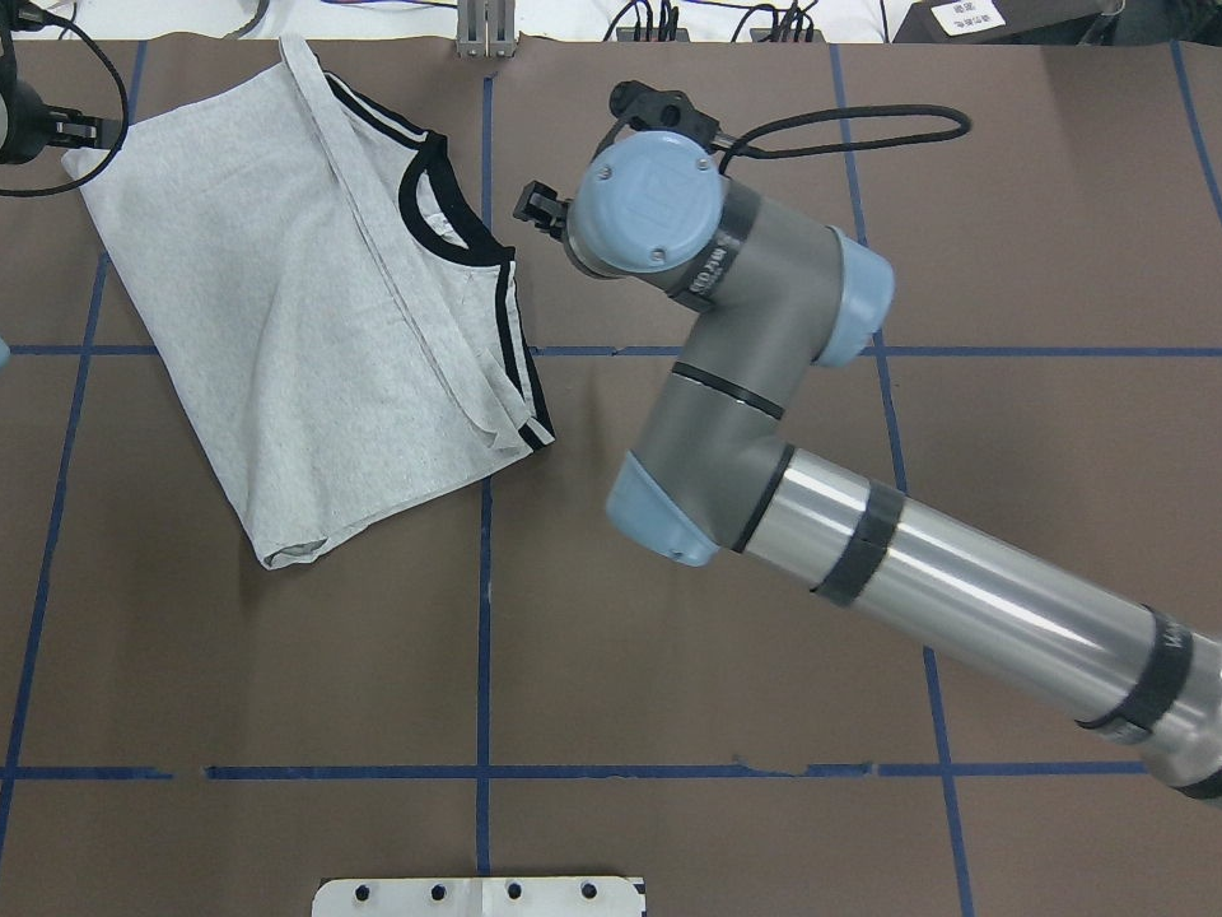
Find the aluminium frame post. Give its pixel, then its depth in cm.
(485, 28), 99.1 cm
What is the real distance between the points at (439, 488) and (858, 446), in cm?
40.7
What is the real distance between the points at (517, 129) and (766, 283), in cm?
56.2
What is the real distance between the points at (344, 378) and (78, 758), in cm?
41.1
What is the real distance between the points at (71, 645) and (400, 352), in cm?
40.2
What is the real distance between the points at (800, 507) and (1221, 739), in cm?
24.1
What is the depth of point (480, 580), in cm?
81.8
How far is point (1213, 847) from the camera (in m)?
0.743
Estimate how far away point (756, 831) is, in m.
0.741
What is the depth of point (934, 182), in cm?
97.8
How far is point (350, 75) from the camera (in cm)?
102.3
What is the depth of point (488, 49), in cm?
101.8
